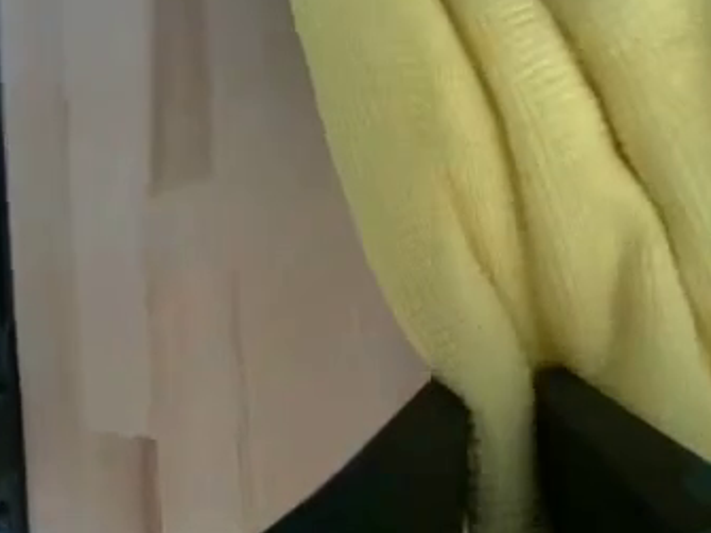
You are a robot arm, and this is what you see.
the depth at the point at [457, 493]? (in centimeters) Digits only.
7.9

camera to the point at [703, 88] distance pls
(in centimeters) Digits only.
9.4

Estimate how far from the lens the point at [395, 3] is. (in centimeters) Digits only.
11.3

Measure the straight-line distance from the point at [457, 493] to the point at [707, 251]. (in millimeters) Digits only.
48

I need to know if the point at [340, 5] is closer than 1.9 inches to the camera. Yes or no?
no

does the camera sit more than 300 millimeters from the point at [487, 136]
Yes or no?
no

